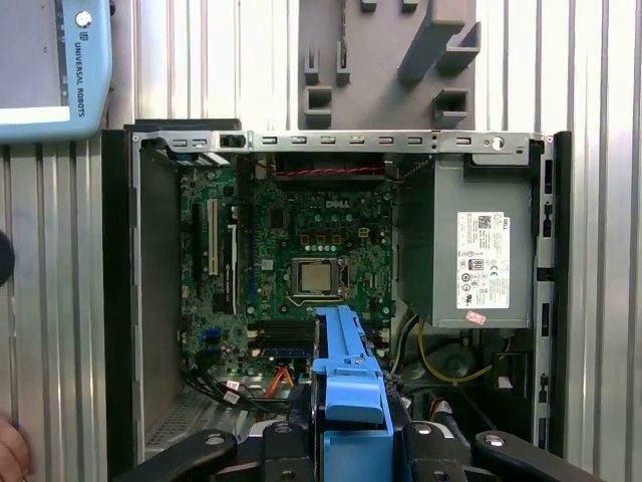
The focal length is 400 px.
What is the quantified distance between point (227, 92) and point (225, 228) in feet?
0.528

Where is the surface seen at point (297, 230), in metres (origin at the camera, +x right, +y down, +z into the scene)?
(-0.027, -0.017, 0.457)

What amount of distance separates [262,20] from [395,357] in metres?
0.425

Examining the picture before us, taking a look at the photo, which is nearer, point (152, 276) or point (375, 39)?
point (152, 276)

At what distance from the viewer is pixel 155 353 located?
14.51 inches

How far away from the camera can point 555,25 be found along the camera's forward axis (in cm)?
46.5

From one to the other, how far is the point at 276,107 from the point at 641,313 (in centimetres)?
50.4

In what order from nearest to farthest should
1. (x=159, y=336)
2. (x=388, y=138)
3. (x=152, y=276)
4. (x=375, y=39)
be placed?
(x=388, y=138) < (x=152, y=276) < (x=159, y=336) < (x=375, y=39)

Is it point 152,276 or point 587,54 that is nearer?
point 152,276

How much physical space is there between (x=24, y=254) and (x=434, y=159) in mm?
483

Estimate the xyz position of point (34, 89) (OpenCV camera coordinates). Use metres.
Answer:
(-0.318, -0.173, 0.435)

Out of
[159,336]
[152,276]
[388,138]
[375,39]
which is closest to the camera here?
[388,138]

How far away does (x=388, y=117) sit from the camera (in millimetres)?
462

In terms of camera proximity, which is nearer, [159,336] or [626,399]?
[159,336]

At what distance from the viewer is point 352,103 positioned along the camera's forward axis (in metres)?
0.461

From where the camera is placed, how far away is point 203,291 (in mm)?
458

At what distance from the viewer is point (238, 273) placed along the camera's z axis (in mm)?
389

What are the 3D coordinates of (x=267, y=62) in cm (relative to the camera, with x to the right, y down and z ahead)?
(-6.3, -21.5, 46.5)

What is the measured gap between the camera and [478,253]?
31.7 centimetres

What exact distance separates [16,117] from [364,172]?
40.0 centimetres

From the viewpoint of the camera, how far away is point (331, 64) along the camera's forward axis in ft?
1.503

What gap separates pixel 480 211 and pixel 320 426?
24.6 centimetres

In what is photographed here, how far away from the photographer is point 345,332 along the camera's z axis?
0.197 meters
